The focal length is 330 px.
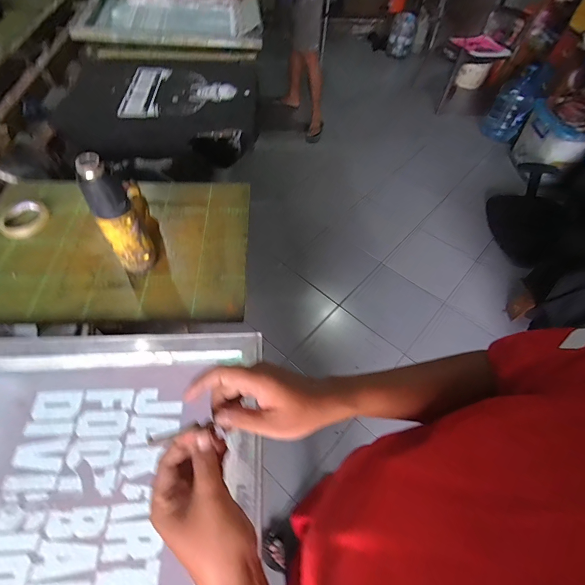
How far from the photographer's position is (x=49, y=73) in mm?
1056

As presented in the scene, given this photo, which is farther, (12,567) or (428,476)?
(12,567)

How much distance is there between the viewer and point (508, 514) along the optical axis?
19.9cm

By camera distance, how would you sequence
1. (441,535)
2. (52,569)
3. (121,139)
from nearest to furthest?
1. (441,535)
2. (52,569)
3. (121,139)

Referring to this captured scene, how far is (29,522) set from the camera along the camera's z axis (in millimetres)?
445

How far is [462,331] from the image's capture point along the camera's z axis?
1726 millimetres

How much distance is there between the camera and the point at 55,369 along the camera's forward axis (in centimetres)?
55.9

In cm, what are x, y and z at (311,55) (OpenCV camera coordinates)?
(13.0, -162.6, 225.1)

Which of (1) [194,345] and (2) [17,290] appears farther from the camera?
(2) [17,290]

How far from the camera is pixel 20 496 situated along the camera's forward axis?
1.512 feet

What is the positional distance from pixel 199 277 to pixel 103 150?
71.3 cm

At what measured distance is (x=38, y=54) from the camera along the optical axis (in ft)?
3.405

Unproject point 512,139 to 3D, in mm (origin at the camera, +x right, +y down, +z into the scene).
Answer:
(1477, -1029, 2198)

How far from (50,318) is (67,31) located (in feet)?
3.685

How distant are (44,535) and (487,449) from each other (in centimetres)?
55.4

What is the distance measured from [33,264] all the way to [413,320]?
164.4 cm

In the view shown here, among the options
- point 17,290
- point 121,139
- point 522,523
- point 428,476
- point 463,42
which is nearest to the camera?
point 522,523

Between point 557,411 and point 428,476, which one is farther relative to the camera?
point 428,476

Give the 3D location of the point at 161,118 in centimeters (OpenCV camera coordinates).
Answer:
(-41.1, -54.7, 103.0)

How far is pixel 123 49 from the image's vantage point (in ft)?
3.992

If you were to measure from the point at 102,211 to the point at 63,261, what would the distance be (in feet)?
0.767

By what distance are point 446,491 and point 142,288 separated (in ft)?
2.040

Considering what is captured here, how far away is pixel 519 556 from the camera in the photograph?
0.179 m
